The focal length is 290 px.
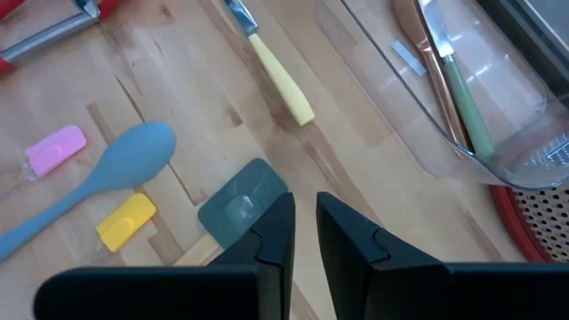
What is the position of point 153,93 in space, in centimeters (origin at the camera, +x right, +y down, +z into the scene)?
(-13.6, -6.9, 30.3)

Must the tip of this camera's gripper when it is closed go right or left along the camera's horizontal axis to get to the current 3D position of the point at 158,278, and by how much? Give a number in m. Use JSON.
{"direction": "left", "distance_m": 0.025}

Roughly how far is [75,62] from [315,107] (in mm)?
264

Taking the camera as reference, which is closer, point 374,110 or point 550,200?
point 550,200

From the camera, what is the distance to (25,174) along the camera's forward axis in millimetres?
298

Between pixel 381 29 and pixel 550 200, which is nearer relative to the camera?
pixel 550 200

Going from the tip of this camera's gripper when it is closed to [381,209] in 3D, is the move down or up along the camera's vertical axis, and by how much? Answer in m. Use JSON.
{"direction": "down", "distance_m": 0.030}

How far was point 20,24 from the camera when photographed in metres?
0.319

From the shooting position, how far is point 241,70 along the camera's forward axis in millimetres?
302

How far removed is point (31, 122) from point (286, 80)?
27.5 cm

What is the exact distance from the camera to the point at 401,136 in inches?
11.26

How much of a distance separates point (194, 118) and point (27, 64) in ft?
0.652

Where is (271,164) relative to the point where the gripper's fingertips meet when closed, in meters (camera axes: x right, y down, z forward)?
(-0.022, -0.014, 0.179)

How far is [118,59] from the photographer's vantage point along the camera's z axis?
30.9cm

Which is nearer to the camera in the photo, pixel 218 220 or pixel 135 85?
pixel 218 220

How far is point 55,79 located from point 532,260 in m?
0.503

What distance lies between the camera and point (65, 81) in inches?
12.15

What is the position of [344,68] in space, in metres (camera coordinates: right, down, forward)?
(0.063, -0.094, 0.297)

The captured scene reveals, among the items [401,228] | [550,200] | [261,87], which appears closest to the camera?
[550,200]

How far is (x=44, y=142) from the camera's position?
0.297 m

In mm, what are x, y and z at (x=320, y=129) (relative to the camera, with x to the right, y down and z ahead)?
(38, -30, 291)

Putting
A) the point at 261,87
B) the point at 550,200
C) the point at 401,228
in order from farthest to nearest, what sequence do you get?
the point at 261,87
the point at 401,228
the point at 550,200

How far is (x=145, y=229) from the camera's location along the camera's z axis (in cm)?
28.6

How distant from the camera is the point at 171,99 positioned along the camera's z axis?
11.86 inches

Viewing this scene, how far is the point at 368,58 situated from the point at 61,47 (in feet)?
1.088

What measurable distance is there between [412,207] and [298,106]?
0.484 ft

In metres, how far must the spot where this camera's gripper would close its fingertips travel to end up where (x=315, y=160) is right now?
0.180
